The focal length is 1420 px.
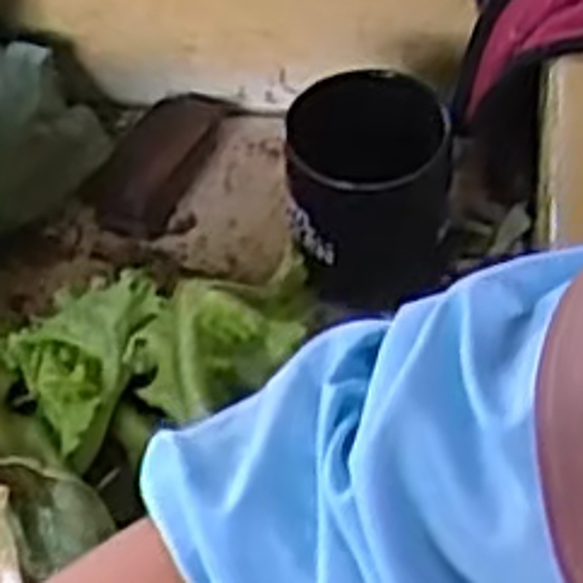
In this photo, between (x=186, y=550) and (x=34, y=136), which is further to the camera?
(x=34, y=136)

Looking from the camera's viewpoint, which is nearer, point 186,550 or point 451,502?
point 451,502

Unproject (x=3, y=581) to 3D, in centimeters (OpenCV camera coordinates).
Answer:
(-12.1, 12.2, 59.9)

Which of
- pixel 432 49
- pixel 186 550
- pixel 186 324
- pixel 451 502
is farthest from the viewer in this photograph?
pixel 432 49

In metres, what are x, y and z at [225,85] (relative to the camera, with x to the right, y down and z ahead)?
(-0.037, -0.115, 0.806)

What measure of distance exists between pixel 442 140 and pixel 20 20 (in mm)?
255

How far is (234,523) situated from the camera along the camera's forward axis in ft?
1.238

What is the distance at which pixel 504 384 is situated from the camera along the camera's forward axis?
0.330m

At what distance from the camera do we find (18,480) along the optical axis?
63.4 cm

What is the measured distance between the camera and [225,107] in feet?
2.666

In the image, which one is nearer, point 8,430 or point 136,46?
point 8,430

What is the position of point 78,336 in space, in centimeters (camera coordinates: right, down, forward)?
(-9.9, 2.1, 66.7)

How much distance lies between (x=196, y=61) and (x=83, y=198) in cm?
10.0

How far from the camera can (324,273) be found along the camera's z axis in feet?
2.324

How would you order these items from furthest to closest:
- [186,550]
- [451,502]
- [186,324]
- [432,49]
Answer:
[432,49]
[186,324]
[186,550]
[451,502]

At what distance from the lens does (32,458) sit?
2.164 ft

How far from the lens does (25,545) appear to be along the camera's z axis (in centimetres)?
61.2

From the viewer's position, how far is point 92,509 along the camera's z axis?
0.620 m

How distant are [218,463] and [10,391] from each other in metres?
0.306

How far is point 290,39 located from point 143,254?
0.140 metres

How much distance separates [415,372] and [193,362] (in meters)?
0.327

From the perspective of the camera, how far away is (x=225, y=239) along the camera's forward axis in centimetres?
75.8

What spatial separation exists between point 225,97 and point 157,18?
2.54 inches
